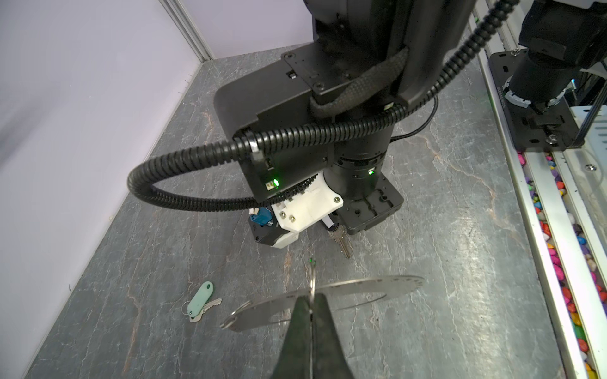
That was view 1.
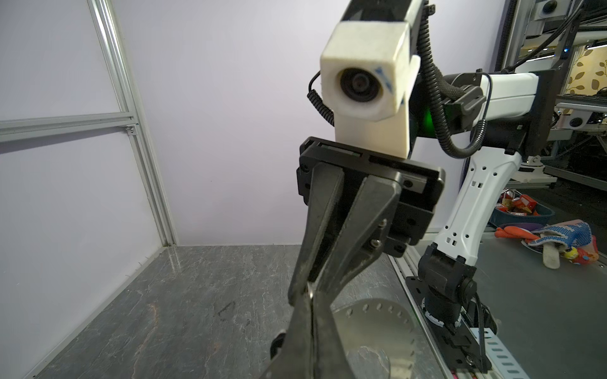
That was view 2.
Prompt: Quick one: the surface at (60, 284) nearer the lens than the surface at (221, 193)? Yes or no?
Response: Yes

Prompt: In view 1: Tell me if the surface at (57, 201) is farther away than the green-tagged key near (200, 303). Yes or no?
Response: Yes

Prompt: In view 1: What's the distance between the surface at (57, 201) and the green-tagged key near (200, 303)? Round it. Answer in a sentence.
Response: The vector from the surface at (57, 201) to the green-tagged key near (200, 303) has a length of 36 cm.

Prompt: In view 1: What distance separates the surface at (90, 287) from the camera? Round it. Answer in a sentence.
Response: Relative to the camera, the surface at (90, 287) sits at a depth of 39 cm.

